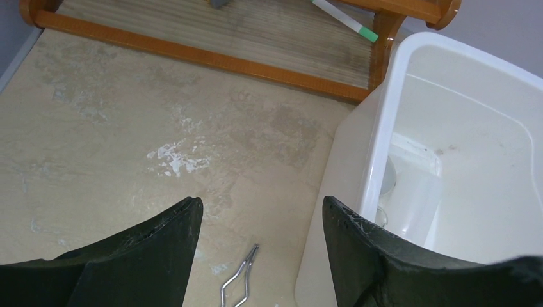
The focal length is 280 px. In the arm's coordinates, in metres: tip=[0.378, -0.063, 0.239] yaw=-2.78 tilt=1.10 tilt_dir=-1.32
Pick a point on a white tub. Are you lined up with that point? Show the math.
White tub: at (355, 160)
Spot straight below the gripper: (232, 216)
Offset right in the image ≈ 0.113 m
Offset up in the image ≈ 0.052 m
Image right, in the arm's axes = (cos(yaw), sin(yaw)) = (cos(-2.78), sin(-2.78)) = (-0.935, -0.354)
Image up, in the arm's axes = (-sin(yaw), cos(yaw)) = (0.354, -0.935)
Move = offset right · image right + offset up · image up = 0.113 · (-0.935, -0.354) + 0.052 · (0.354, -0.935) = (-0.087, -0.089) m
New position = tip + move = (0.378, -0.063) + (-0.087, -0.089) = (0.291, -0.152) m
Distance to move = √((-0.087)² + (-0.089)²) = 0.124 m
Lined up (within 0.02 m)? 0.124 ≥ 0.02, so no
